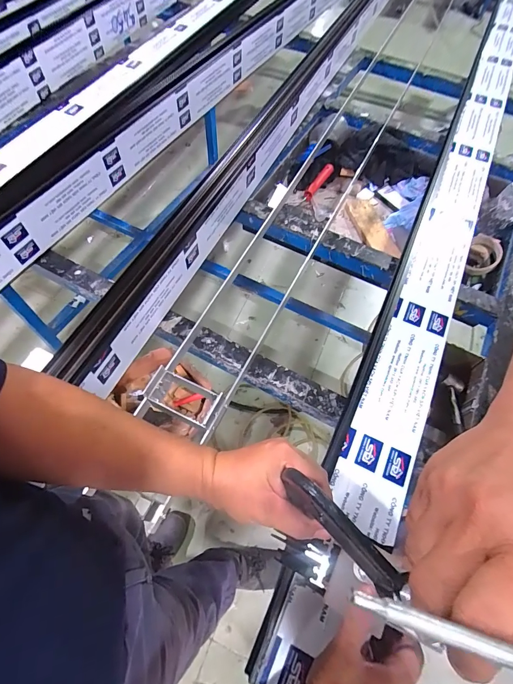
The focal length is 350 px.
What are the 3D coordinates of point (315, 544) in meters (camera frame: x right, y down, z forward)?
(0.067, 0.228, 0.395)

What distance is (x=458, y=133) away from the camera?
0.859 metres

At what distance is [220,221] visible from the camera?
698 mm

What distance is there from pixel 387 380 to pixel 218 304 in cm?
117.0

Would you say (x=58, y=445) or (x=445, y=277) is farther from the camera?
(x=445, y=277)

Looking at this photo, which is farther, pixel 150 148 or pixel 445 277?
pixel 150 148

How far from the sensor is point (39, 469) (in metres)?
0.317

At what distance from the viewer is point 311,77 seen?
2.888 feet

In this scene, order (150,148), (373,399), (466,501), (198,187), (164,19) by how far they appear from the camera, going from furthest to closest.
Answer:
(164,19) → (150,148) → (198,187) → (373,399) → (466,501)

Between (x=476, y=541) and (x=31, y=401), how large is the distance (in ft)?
1.109

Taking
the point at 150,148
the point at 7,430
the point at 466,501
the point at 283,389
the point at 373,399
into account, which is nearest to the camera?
the point at 466,501

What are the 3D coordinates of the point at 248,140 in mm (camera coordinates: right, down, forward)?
(-16, -420, 733)

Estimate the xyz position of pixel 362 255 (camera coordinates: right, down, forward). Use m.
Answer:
(0.220, -0.181, 0.732)

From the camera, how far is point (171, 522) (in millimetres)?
1145

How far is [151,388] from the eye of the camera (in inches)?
20.69

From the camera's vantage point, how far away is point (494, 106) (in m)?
0.942

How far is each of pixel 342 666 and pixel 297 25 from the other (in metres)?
1.609

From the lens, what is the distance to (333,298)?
1747 mm

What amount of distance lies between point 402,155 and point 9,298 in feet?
4.228

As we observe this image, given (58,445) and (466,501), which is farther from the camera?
(58,445)

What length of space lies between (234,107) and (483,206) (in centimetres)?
218.9

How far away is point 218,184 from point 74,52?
0.715 metres

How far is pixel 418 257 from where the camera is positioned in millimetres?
657
